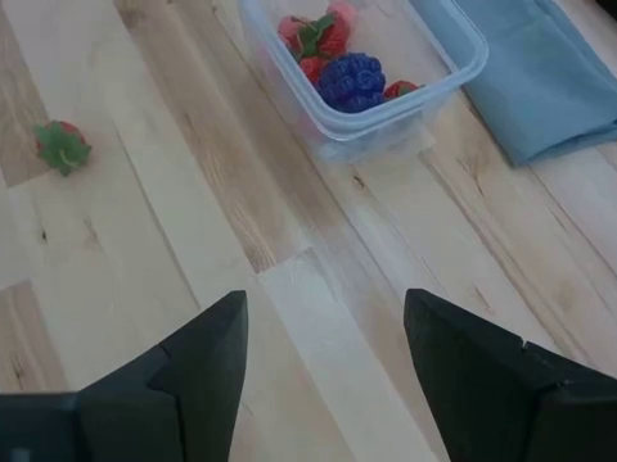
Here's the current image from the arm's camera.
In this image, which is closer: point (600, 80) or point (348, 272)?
Point (348, 272).

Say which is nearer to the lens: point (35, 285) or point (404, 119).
Point (35, 285).

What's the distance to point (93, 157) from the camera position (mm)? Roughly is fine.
~312 millimeters.

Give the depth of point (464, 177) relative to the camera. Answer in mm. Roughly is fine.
~328 millimeters.

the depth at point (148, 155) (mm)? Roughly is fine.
~316 millimeters.

